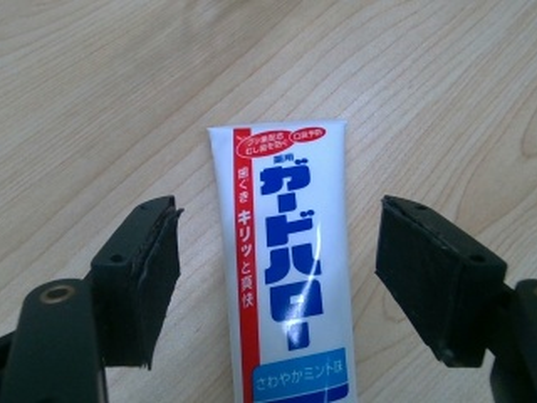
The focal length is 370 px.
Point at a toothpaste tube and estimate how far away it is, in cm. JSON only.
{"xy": [277, 158], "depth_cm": 15.0}
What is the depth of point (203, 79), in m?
0.182
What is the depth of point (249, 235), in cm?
13.5
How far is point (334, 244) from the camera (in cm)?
13.3
